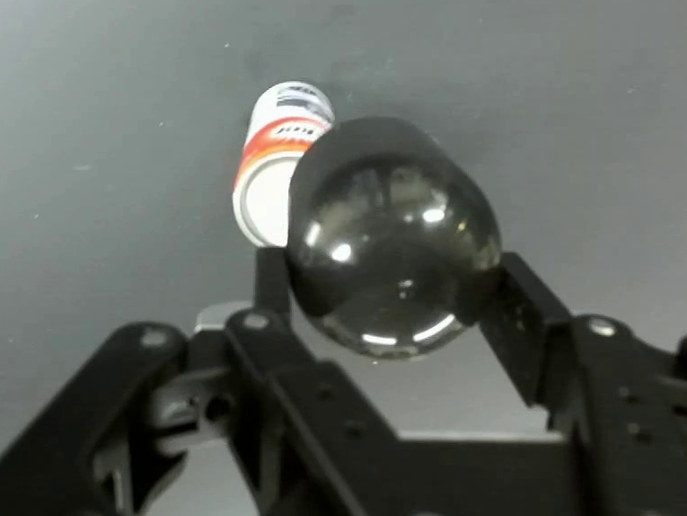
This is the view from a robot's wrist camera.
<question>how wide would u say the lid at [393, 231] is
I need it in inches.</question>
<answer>I'd say 2.2 inches.</answer>
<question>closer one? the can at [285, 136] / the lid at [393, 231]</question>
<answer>Going with the lid.</answer>
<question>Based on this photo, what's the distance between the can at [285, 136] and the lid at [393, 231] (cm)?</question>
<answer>I'd say 16.7 centimeters.</answer>
